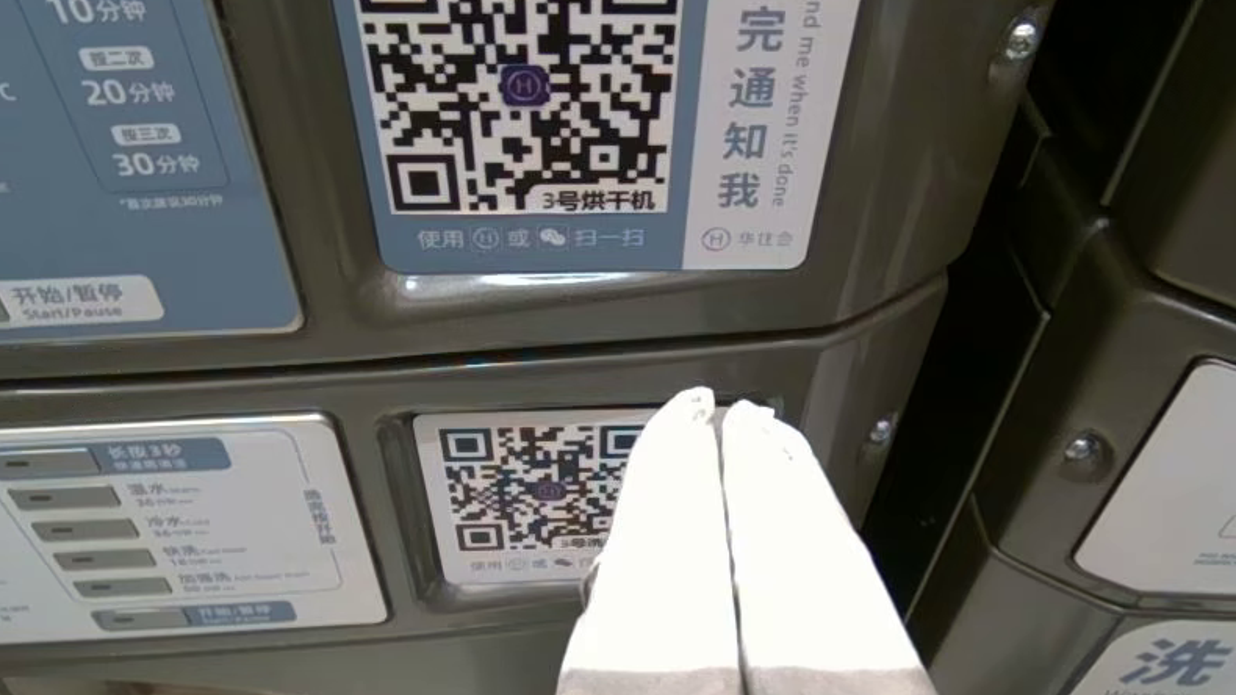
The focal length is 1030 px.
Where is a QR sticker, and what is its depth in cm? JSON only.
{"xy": [515, 18], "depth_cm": 19.3}
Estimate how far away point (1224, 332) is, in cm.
27.8
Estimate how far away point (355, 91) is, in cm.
20.2
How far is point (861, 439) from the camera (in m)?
0.325
